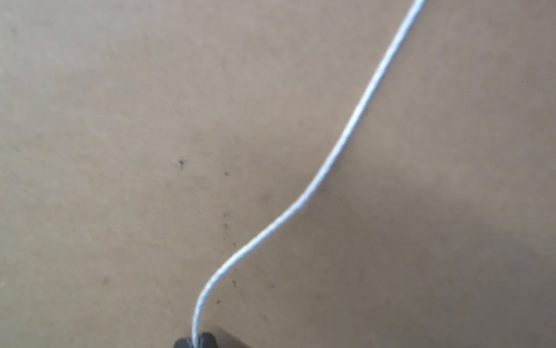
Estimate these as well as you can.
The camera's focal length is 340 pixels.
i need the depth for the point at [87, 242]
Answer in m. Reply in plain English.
The depth is 0.084 m.
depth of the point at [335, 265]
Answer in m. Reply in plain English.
About 0.091 m from the camera.
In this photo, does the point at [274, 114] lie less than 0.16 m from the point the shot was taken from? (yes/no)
yes
